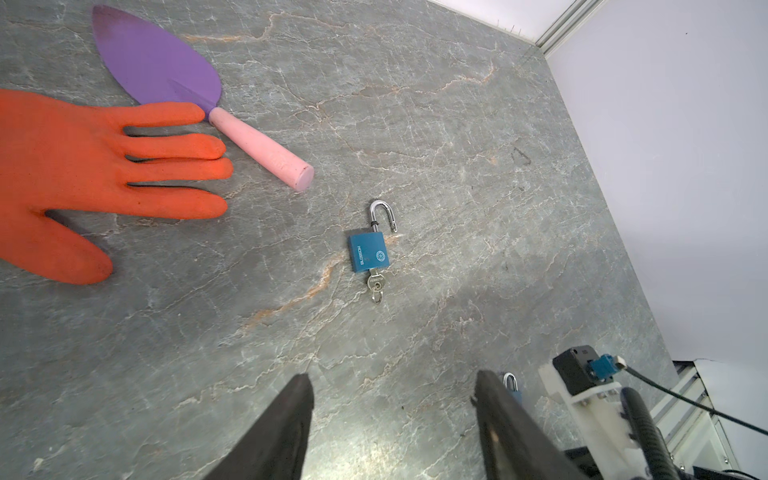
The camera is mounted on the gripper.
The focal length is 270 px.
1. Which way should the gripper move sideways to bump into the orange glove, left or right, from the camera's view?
left
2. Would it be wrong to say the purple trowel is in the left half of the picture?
no
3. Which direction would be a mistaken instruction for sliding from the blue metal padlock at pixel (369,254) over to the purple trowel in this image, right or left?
right
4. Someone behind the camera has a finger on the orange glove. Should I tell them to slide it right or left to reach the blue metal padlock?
right
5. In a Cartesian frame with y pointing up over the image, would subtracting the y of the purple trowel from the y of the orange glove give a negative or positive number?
negative
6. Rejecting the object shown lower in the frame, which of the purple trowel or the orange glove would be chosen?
the purple trowel
